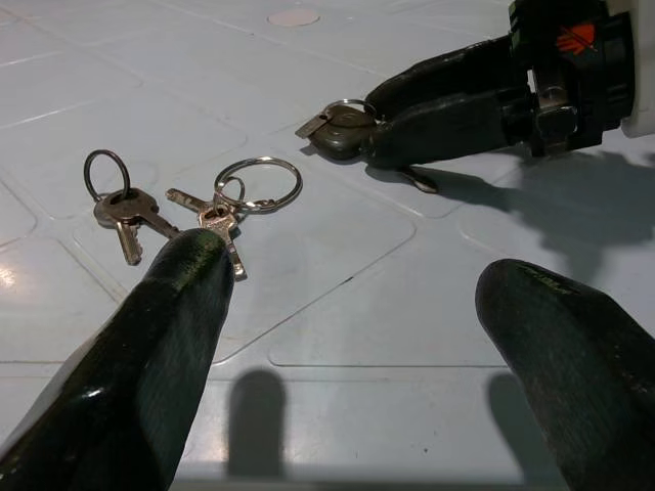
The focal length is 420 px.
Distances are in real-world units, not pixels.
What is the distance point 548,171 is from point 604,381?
16.4 cm

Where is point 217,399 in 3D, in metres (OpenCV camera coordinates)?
(-0.035, 0.050, 0.129)

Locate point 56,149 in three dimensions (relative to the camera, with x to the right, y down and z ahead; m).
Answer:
(-0.155, -0.050, 0.237)

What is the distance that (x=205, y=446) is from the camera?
0.389ft

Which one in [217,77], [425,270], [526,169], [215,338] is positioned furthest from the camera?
[217,77]

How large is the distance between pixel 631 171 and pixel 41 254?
0.273 metres

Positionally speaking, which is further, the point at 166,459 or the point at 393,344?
the point at 393,344

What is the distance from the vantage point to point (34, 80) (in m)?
0.310

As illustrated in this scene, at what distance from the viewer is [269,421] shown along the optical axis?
12.3 centimetres

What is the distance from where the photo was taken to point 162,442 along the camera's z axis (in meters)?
0.066

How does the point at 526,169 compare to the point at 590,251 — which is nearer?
the point at 590,251

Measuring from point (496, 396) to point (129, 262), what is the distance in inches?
5.72

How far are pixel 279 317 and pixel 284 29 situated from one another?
0.310m

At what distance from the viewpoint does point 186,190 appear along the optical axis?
20.5 centimetres

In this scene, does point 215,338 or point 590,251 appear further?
point 590,251

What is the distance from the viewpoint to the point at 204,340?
0.083m

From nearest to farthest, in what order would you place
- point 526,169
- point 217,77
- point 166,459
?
point 166,459 → point 526,169 → point 217,77

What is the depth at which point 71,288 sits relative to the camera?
0.535 feet

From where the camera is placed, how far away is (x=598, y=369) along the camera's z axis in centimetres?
6.5

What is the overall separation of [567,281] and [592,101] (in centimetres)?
10.5

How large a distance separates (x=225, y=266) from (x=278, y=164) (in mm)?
130

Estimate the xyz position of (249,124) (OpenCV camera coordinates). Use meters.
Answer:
(-0.048, -0.068, 0.249)

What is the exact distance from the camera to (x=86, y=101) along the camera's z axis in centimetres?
28.1
